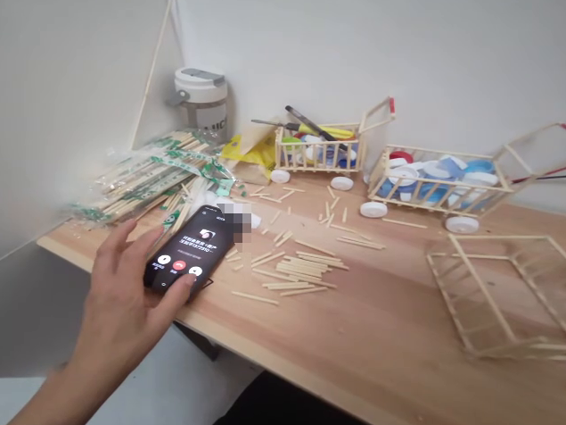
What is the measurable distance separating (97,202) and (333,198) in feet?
1.110

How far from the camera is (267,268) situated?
1.119ft

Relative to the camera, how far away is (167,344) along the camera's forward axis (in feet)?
2.317

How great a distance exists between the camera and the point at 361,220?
1.348 feet

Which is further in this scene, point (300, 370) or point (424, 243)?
point (424, 243)

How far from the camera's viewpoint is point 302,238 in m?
0.378

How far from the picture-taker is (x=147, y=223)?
0.389 m

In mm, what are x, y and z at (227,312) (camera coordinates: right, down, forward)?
(-60, 137, 300)

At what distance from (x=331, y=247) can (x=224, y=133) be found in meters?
0.326

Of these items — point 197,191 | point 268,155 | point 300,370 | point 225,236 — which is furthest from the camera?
point 268,155

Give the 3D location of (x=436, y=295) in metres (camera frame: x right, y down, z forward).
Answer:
(0.156, 0.114, 0.335)

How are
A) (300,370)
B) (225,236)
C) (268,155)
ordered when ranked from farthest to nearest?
(268,155)
(225,236)
(300,370)

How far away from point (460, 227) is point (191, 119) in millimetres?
472

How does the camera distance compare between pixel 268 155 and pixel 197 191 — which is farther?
pixel 268 155

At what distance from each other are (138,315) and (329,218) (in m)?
0.277

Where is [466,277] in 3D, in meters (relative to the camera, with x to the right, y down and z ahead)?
(0.169, 0.079, 0.303)

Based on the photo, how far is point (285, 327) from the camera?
11.60 inches

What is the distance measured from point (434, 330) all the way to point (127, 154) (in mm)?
466

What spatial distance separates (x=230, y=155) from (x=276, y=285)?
268 mm

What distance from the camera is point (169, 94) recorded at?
0.414 meters

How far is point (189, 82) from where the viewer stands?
38.0 cm

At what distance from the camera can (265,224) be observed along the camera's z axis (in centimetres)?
39.2
